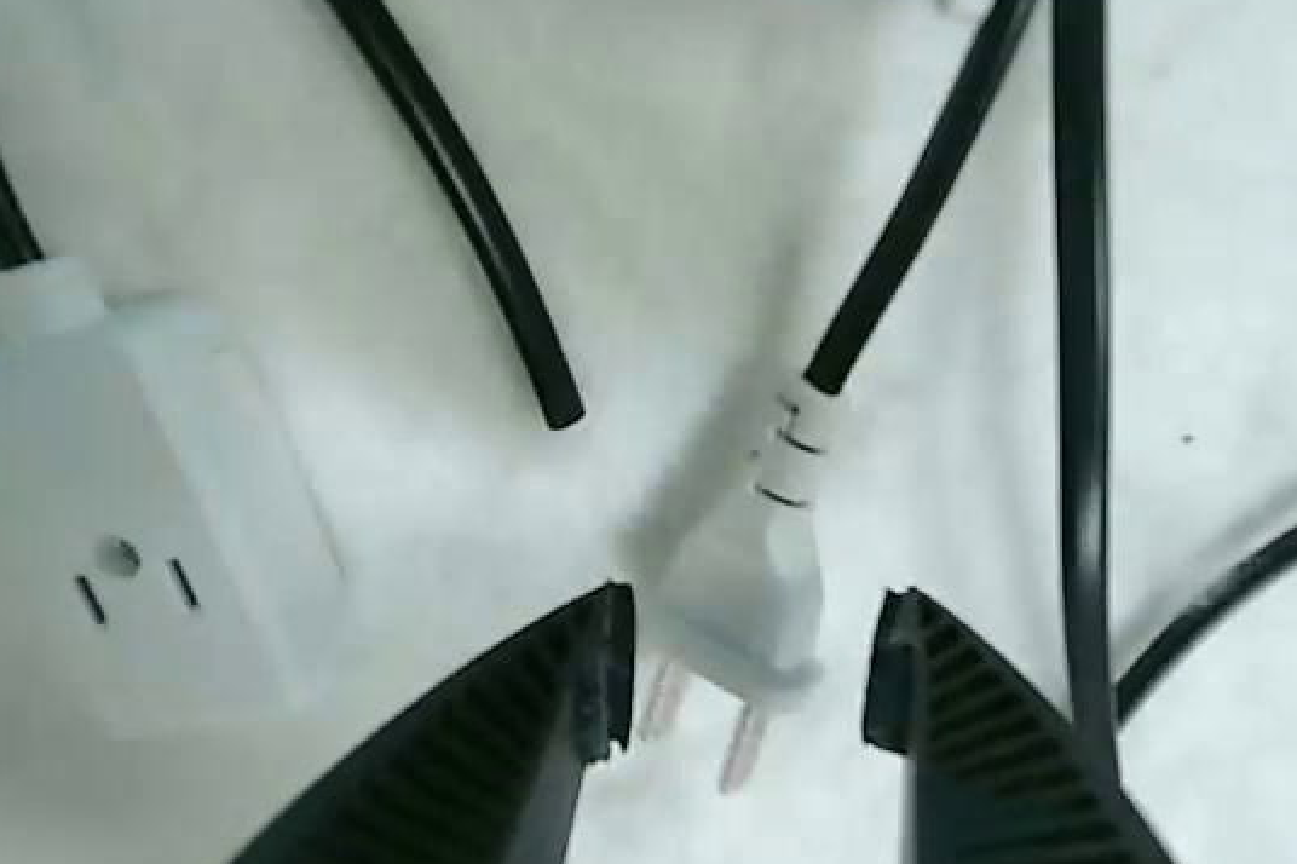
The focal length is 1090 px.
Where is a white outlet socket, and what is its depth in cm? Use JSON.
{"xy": [141, 516], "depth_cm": 12.0}
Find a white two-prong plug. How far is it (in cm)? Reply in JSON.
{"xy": [746, 615], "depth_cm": 13.7}
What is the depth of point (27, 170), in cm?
12.0
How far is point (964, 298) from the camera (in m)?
0.125
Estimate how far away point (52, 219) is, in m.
0.122
